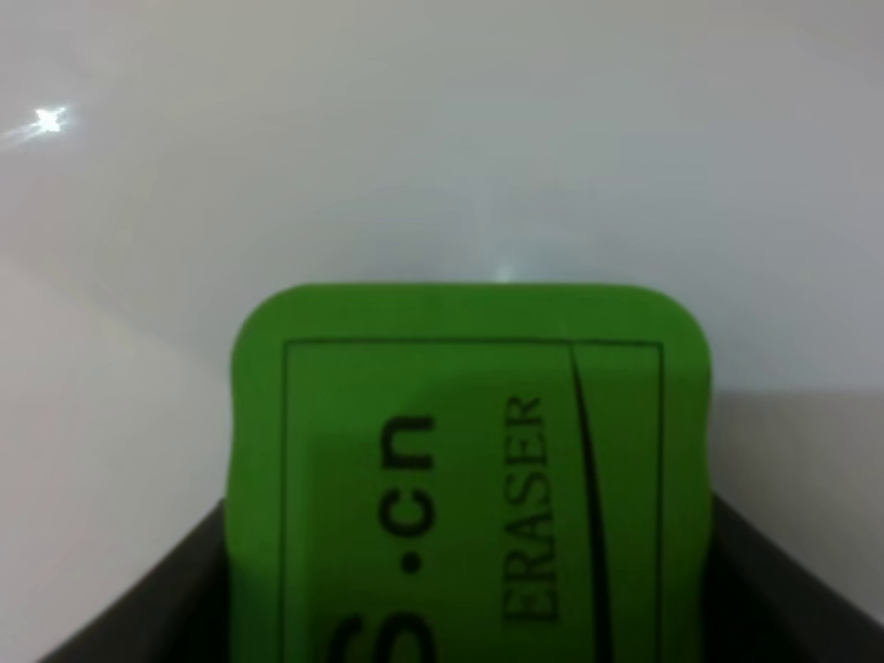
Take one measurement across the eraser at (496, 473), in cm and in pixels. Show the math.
Real size ≈ 5.4 cm
Edge pixels: (229, 473), (707, 473)
Apparent size = 707 - 229 = 478 px
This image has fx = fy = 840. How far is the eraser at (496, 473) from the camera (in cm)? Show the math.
Distance from the camera = focal length × real size / apparent size = 840 × 5.4 / 478 = 9.5 cm
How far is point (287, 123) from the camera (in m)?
0.129
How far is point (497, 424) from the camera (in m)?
0.096
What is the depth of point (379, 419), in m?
0.096
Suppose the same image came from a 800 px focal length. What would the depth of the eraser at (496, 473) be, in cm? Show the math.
Distance from the camera = focal length × real size / apparent size = 800 × 5.4 / 478 = 9.0 cm
